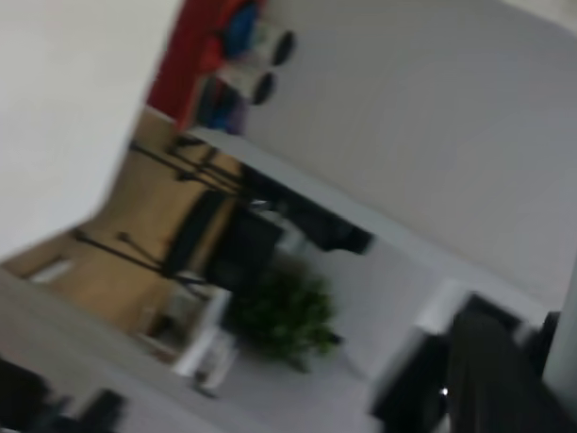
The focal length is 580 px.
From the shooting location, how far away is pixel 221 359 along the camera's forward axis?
3475mm

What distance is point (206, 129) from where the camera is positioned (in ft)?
5.42

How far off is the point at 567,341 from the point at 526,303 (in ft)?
4.88

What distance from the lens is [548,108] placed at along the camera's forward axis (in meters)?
1.34

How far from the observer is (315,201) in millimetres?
1597

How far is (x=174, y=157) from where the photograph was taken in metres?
3.20

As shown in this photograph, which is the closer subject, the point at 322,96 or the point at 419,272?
the point at 322,96

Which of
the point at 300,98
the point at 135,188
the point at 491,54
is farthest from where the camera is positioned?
the point at 135,188

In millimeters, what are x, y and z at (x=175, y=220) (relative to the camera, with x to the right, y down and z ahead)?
(-718, 24, 3690)

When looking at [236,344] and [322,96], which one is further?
[236,344]

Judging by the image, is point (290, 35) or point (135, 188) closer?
point (290, 35)

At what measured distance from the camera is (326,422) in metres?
5.00

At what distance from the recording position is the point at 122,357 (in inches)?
65.48

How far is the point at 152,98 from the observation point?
4.886 feet

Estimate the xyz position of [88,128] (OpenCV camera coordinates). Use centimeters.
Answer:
(-20.6, -9.0, 60.1)

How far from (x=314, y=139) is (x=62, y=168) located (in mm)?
1012

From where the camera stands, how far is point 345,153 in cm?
152.9

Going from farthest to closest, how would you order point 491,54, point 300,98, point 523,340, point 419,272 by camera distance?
point 419,272, point 300,98, point 491,54, point 523,340

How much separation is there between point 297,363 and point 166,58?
4003 mm

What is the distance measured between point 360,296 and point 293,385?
1.05 metres

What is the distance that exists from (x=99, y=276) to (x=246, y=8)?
1942mm

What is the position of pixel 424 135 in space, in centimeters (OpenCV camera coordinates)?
(34.0, -20.3, 144.6)

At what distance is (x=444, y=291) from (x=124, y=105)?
413.2 centimetres
